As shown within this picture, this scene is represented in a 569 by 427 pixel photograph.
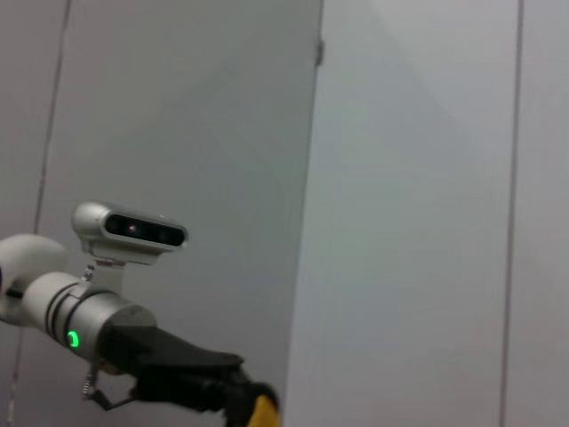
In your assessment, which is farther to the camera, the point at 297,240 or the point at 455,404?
the point at 297,240

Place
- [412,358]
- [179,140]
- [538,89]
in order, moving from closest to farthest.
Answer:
1. [538,89]
2. [412,358]
3. [179,140]

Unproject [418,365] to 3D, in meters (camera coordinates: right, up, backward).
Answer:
(0.152, -0.179, -0.646)

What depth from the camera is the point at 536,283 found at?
531 mm

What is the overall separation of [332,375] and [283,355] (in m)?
0.110

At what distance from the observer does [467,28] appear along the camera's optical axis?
25.72 inches

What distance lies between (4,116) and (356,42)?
511 mm

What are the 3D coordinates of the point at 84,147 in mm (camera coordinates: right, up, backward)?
(-279, 92, -735)

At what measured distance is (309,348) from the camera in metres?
0.829

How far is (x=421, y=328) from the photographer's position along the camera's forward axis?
64.8cm

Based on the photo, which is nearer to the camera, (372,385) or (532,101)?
(532,101)

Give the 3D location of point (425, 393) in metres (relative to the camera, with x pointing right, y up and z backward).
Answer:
(0.157, -0.207, -0.631)

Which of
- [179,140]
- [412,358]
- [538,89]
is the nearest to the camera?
[538,89]

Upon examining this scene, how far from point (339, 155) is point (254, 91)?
0.171 m

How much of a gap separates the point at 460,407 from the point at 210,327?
0.376 m

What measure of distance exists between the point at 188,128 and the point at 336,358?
40.0cm

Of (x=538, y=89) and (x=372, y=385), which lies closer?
(x=538, y=89)

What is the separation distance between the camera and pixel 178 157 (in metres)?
0.795

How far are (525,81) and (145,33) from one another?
1.693ft

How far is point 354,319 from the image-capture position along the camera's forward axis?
2.467 feet

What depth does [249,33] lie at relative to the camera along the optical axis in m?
0.864

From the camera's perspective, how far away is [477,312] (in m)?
0.586

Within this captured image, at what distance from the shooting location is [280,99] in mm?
886
